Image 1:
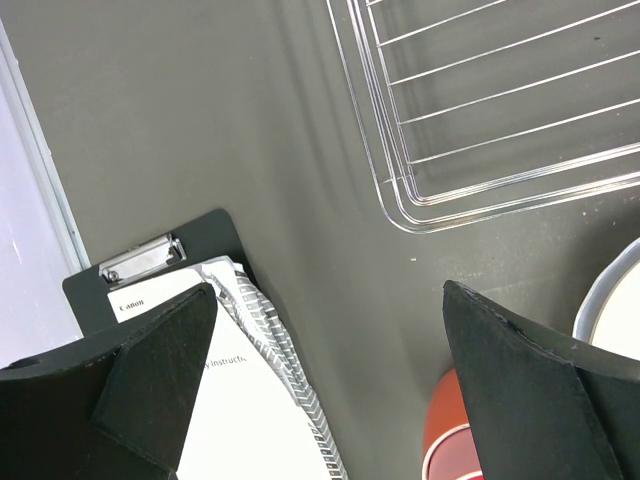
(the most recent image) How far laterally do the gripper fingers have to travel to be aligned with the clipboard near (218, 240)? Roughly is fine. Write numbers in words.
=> Left one hundred two millimetres
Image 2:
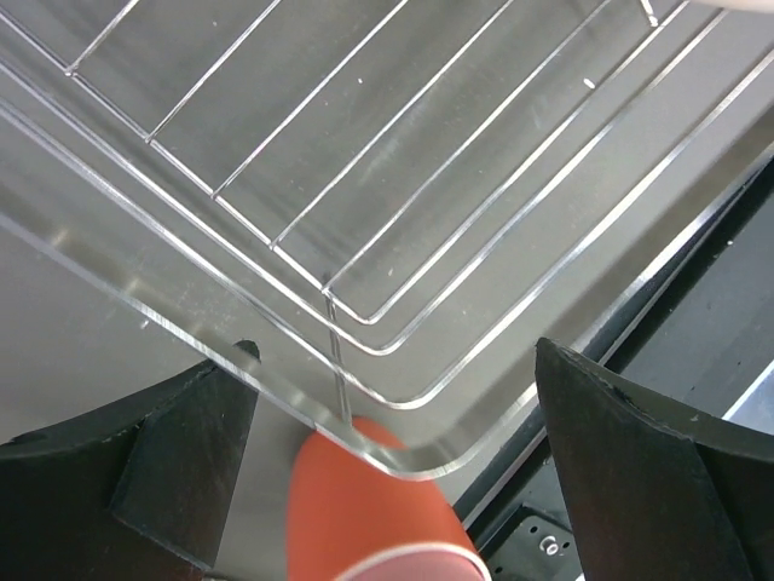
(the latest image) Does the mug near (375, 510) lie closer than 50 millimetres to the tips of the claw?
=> No
